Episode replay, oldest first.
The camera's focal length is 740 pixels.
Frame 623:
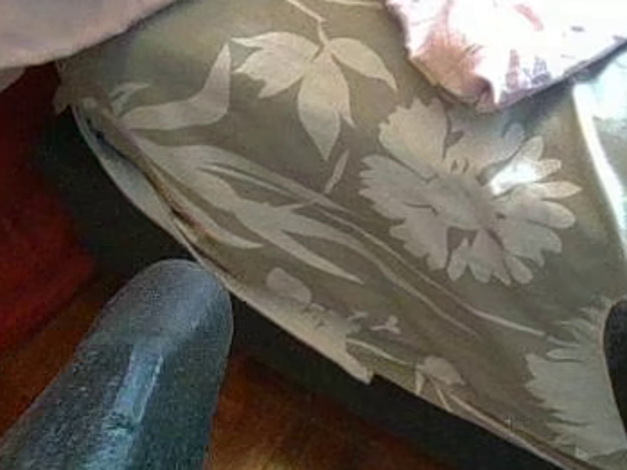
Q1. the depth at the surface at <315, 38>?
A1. approximately 37.5 cm

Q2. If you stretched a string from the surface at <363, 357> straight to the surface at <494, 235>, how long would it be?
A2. approximately 19.5 cm

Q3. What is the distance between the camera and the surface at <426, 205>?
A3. approximately 36.9 cm

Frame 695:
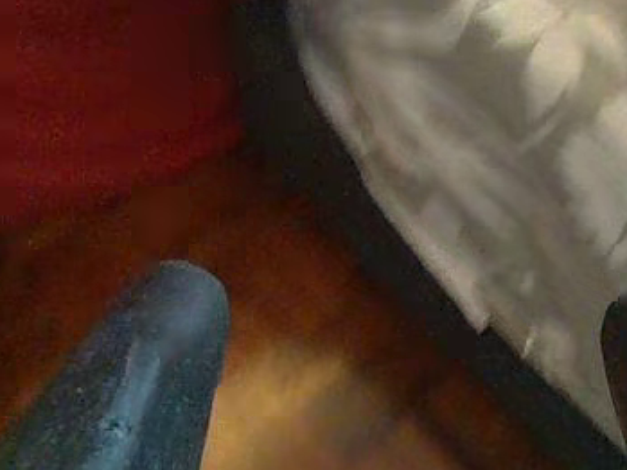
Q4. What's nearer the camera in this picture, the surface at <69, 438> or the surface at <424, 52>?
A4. the surface at <69, 438>

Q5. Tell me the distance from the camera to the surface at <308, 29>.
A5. approximately 53.5 cm

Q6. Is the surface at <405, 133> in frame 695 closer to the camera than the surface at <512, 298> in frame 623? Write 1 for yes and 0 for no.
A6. 0

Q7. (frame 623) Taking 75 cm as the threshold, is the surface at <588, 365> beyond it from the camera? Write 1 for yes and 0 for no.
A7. 0

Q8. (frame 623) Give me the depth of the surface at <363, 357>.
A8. approximately 52.1 cm

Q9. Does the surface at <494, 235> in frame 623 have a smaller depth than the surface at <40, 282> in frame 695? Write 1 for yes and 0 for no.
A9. 1

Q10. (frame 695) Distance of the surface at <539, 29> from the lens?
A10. approximately 37.5 cm

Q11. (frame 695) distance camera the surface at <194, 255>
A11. approximately 80.5 cm

